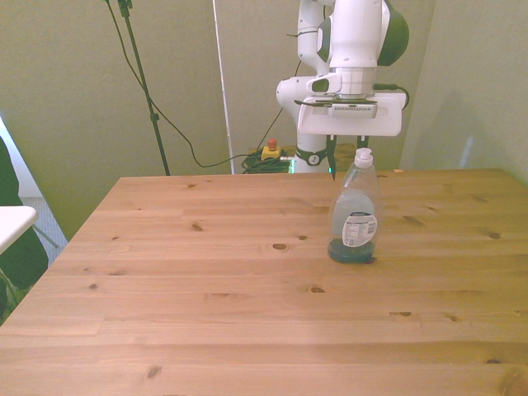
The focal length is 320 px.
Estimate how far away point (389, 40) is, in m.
0.624
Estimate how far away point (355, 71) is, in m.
0.568
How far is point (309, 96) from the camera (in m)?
0.615
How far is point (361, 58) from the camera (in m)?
0.562
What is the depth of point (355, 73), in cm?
56.9
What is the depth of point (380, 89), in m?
0.607
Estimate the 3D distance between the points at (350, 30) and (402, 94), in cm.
15.6
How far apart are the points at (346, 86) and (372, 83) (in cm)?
4.8
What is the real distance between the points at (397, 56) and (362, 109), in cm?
14.2
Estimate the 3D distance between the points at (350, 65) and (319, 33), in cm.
11.5
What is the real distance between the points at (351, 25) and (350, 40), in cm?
2.2
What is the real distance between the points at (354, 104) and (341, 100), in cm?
2.4
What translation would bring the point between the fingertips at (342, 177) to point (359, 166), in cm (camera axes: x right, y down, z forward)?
2.7, -2.2, -2.7
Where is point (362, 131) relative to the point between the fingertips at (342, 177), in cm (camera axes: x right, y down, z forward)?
2.3, -8.6, -6.2
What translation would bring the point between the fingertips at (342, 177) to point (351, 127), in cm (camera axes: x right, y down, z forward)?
0.1, -9.4, -6.2
